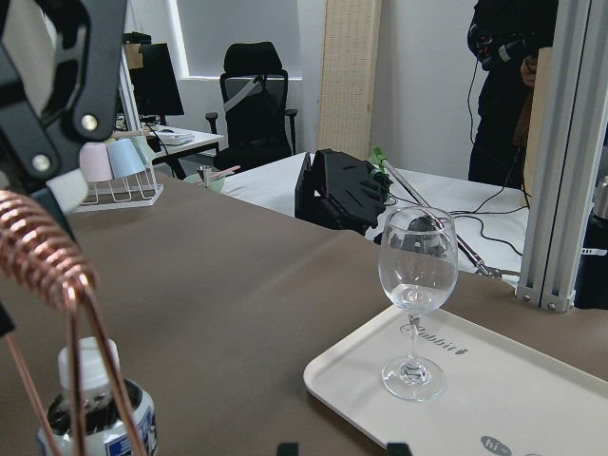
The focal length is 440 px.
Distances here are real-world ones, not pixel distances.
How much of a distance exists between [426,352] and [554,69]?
356 mm

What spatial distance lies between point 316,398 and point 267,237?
1.421ft

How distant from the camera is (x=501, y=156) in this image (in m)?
1.450

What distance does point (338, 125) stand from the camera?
2847 mm

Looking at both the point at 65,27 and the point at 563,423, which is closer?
the point at 65,27

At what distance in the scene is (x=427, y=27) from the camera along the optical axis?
2500 millimetres

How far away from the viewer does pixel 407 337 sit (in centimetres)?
56.2

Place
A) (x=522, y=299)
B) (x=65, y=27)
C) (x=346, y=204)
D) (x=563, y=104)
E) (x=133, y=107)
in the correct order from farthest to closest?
(x=133, y=107), (x=346, y=204), (x=522, y=299), (x=563, y=104), (x=65, y=27)

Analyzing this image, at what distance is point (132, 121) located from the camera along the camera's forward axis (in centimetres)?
129.2

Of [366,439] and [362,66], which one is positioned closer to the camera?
[366,439]

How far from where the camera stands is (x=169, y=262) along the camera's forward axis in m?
0.800

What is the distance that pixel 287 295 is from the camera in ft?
2.205

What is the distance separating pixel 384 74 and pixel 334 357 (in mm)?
2546

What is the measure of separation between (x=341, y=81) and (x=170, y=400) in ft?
8.391

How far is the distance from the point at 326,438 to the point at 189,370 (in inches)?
7.71

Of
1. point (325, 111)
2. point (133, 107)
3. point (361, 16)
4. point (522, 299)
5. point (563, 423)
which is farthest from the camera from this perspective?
point (325, 111)

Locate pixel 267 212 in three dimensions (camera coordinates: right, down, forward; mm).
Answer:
(-85, -32, 993)

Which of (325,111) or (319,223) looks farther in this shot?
(325,111)

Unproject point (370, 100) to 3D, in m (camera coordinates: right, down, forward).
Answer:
(0.412, -0.791, 2.747)

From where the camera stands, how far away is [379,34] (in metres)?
2.703

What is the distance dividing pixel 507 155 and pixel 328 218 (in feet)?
2.720

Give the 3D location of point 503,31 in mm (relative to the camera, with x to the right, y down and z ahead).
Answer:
(487, -477, 1073)

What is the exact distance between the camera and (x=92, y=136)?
0.139 metres
